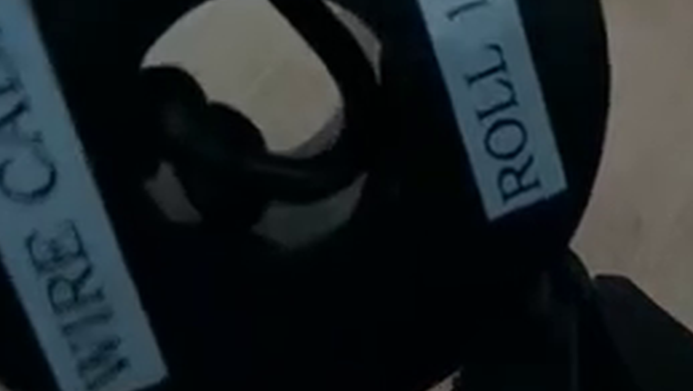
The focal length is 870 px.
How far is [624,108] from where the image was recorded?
18.7 centimetres

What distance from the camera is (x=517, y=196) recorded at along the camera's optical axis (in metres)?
0.09

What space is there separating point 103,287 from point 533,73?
0.159 ft

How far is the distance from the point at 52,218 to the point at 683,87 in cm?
15.1

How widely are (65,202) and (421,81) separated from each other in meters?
0.04

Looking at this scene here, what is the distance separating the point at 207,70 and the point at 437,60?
11.9 centimetres

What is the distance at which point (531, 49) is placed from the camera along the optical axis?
0.09 m

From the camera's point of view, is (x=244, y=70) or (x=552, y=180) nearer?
(x=552, y=180)

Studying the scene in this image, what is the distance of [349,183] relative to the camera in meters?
0.10

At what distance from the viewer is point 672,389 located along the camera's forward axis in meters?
0.07

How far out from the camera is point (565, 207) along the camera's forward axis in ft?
0.31

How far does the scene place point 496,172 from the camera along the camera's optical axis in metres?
0.09

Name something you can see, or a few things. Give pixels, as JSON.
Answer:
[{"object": "black disc", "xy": [207, 81]}]

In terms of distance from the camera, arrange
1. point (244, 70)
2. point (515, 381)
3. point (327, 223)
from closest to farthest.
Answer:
1. point (515, 381)
2. point (327, 223)
3. point (244, 70)

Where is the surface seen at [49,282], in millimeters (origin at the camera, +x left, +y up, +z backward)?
(27, -8, -89)

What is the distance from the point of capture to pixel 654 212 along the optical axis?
0.17 meters

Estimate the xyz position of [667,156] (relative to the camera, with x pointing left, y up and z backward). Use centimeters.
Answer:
(-7.0, 0.8, -18.0)

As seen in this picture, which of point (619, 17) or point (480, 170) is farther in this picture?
point (619, 17)
